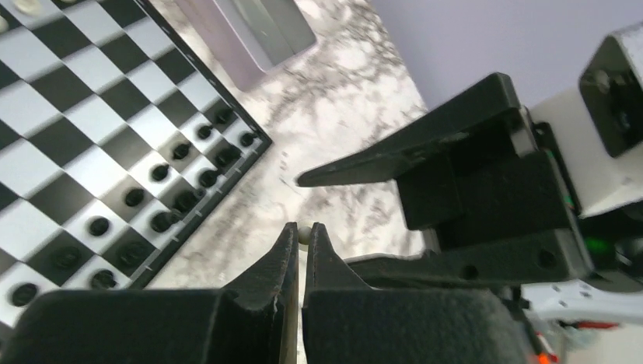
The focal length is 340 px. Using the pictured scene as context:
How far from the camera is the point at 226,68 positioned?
1.281 ft

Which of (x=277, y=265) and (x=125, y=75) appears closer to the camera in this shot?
(x=277, y=265)

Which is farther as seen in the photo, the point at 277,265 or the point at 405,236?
the point at 405,236

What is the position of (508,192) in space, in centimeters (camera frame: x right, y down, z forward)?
(9.3, 0.5, 16.6)

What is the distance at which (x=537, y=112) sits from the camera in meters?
0.169

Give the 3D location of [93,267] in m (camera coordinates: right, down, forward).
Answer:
(-0.176, 0.066, 0.258)

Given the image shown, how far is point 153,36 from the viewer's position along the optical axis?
330mm

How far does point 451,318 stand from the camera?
0.105 ft

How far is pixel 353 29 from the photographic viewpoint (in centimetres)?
57.8

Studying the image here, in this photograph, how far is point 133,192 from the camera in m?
0.285

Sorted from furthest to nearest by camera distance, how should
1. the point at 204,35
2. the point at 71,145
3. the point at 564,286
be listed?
1. the point at 564,286
2. the point at 204,35
3. the point at 71,145

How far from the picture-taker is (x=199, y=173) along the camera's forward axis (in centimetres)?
32.9

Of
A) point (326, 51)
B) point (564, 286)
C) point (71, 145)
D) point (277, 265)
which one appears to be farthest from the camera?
point (326, 51)

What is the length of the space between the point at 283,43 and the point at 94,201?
30.6cm

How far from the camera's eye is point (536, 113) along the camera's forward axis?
170mm

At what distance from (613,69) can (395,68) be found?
1.771 feet

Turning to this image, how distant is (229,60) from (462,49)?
45.3 centimetres

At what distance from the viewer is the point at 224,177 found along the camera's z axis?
1.135 feet

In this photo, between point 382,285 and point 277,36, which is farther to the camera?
point 277,36

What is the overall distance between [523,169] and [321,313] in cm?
16.1

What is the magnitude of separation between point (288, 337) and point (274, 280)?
23 millimetres

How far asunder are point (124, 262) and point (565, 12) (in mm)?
673

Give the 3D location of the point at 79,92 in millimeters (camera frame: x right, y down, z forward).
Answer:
(-200, -74, 277)
